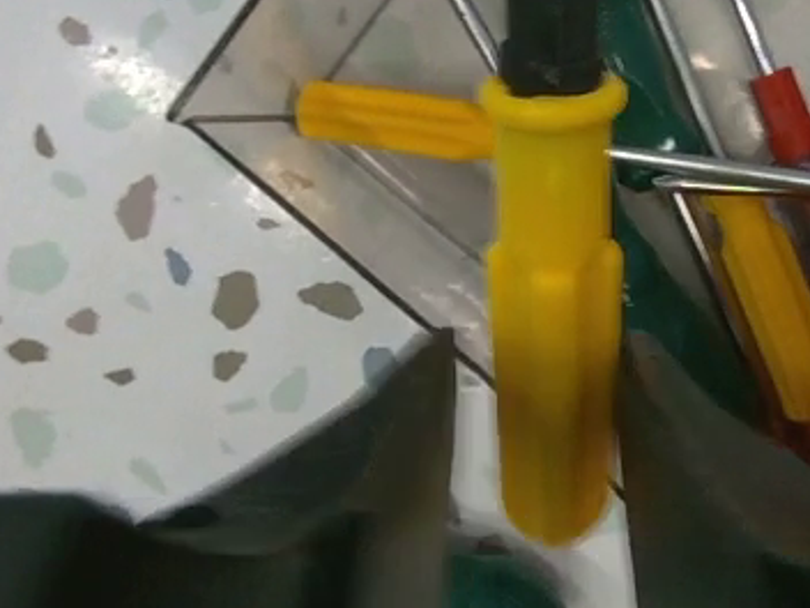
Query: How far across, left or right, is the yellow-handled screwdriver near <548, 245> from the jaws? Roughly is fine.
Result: The TCP must translate sideways to align with the yellow-handled screwdriver near <548, 245>, by 2 mm right.
